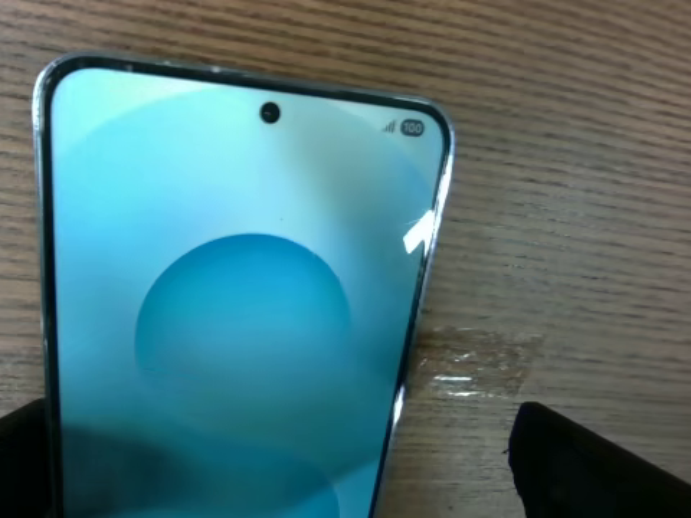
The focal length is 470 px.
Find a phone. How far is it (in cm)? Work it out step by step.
Location: (244, 187)
Endpoints: (42, 285), (423, 285)
Apparent size = 423 − 42 = 381 px
True size ≈ 6.7 cm
Distance = focal length × true size / apparent size = 470 × 6.7 / 381 = 8.3 cm
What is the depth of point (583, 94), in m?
0.097
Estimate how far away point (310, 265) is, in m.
0.082
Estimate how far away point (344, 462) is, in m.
0.097
